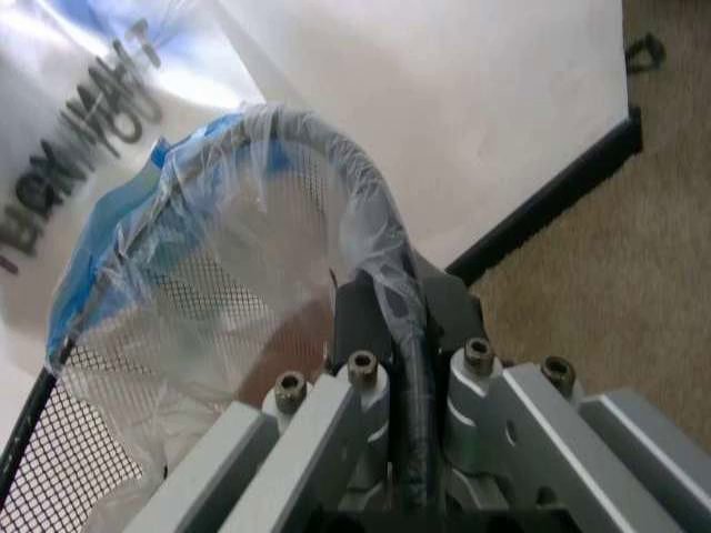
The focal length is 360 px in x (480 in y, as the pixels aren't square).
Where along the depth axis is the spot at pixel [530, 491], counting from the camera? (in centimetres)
7.2
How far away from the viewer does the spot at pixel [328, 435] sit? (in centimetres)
6.7
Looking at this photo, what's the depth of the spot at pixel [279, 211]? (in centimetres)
17.2
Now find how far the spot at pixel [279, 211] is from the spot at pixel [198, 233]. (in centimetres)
5.3
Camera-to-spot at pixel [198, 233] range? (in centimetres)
19.4
